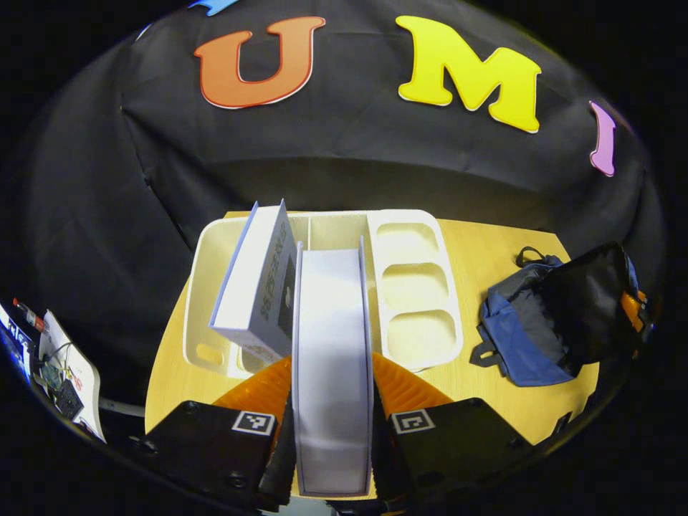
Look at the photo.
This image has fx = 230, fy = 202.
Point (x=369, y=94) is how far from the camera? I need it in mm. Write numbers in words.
Three hundred forty-one millimetres.
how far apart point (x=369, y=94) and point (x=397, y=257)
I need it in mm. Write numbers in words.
Three hundred seventy-six millimetres.
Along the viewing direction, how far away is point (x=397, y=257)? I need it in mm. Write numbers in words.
Two hundred ninety-five millimetres.
